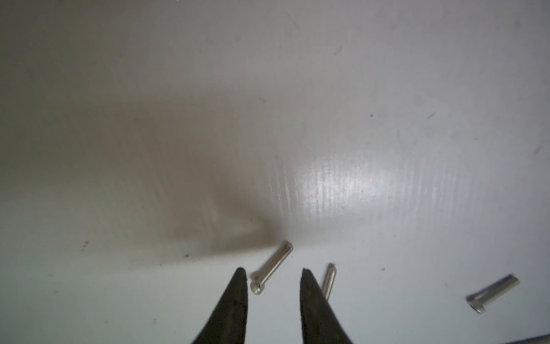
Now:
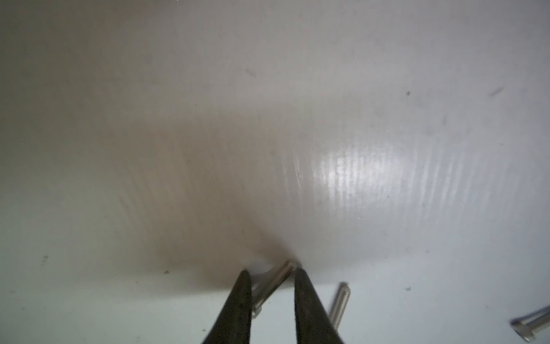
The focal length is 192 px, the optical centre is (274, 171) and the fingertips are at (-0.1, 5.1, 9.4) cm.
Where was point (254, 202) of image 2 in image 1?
[260, 194]
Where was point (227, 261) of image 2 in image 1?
[237, 243]
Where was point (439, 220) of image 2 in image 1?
[401, 209]
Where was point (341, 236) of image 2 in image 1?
[327, 222]
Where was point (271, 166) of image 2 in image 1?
[275, 167]
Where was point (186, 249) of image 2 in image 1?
[204, 234]
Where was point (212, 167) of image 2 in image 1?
[230, 167]
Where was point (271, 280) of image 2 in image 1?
[271, 259]
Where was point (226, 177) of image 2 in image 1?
[240, 174]
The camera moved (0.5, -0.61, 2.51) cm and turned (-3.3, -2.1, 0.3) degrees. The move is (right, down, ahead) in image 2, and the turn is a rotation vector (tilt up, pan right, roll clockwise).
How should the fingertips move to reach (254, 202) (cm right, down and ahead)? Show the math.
Match in image 1: (260, 194)
Lens distortion: small
Without the rotation = (260, 194) rotated by (3.3, 2.1, -0.3) degrees = (267, 183)
Parallax in y = 183 - 202 = -19 px
Pixels from centre = 183 - 171 = 12 px
Depth = (focal length * move down - pixels from centre * move ahead) / parallax = (192 * (-0.61) - 12 * 2.51) / (-19) = (-117.12 - 30.12) / (-19) = -147.24 / (-19) = 7.7 cm
Right of the camera = (x - centre x) * depth / focal length = (254 - 274) * 7.7 / 192 = -0.8 cm
Down from the camera = (y - centre y) * depth / focal length = (202 - 171) * 7.7 / 192 = 1.2 cm
Offset = (right, down, depth) - fingertips = (-0.8, 1.2, 7.7) - (-0.1, 5.1, 9.4) = (-0.7, -3.9, -1.7) cm
If I closed now, would that point be between the fingertips? no
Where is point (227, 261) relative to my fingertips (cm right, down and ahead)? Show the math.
Match in image 1: (237, 243)
Lens distortion: small
Without the rotation = (237, 243) rotated by (3.3, 2.1, -0.3) degrees = (245, 230)
Parallax in y = 230 - 261 = -31 px
Pixels from centre = 230 - 171 = 59 px
Depth = (focal length * move down - pixels from centre * move ahead) / parallax = (192 * (-0.61) - 59 * 2.51) / (-31) = (-117.12 - 148.09) / (-31) = -265.21 / (-31) = 8.6 cm
Right of the camera ≈ -2.1 cm
Down from the camera ≈ 3.7 cm
Offset = (right, down, depth) - fingertips = (-2.1, 3.7, 8.6) - (-0.1, 5.1, 9.4) = (-2.0, -1.4, -0.8) cm
If I closed now, would that point be between the fingertips? maybe
